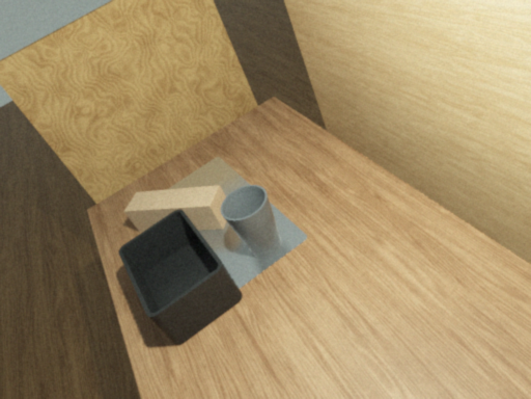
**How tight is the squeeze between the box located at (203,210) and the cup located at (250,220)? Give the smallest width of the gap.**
3.4 in.

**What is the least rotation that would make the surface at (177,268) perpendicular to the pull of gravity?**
0°.

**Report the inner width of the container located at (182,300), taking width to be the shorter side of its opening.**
5.2 in.

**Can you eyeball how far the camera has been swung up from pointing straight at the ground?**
52°.

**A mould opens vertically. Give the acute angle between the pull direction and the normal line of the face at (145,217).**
90°.

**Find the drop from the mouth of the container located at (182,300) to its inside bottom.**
3.2 in.

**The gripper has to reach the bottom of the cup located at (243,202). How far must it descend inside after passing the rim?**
4.4 in.

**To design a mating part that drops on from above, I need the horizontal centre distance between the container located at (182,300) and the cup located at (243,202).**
6.5 in.

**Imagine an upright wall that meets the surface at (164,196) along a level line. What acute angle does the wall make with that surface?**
90°.

